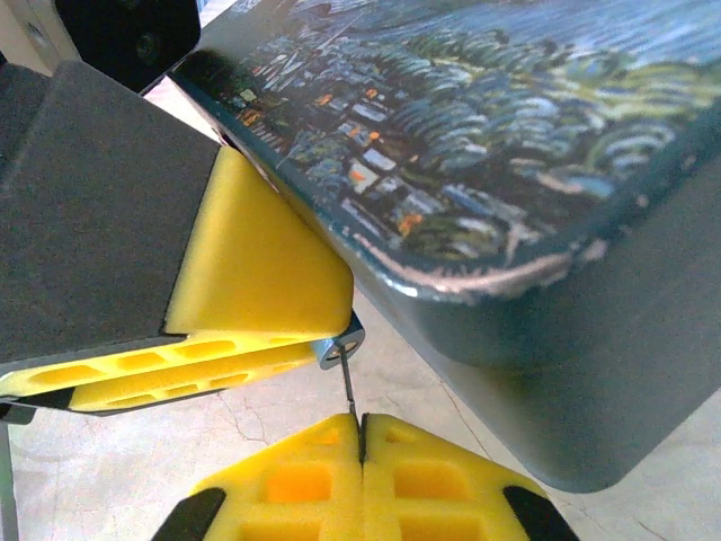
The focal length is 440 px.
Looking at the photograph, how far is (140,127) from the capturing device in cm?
7.6

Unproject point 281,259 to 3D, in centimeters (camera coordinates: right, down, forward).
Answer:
(-1.4, -0.2, 8.2)

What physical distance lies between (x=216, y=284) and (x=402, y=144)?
37 mm

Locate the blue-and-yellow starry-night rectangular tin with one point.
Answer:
(507, 147)

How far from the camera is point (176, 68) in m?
0.138

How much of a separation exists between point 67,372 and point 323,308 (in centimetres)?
4.6

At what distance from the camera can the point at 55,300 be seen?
0.065 m

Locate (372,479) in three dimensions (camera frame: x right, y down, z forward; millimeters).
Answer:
(3, 31, 66)

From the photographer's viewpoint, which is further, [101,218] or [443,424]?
[443,424]

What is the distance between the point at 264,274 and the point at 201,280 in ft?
0.038

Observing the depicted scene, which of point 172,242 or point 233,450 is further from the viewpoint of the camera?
point 233,450

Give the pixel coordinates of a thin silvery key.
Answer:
(350,397)

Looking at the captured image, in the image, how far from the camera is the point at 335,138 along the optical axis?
0.070 metres

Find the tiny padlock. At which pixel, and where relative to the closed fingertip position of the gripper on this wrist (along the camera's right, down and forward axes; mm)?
(344, 338), offset (-4, -21, 2)

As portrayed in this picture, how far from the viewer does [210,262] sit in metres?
0.072

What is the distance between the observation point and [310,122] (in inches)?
3.03

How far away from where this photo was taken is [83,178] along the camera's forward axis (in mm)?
71

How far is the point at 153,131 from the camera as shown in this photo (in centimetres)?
7.7

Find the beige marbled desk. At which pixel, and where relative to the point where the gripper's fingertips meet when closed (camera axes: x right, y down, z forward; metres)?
(135, 451), offset (-0.117, 0.059, 0.138)

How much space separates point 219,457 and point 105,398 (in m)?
0.110
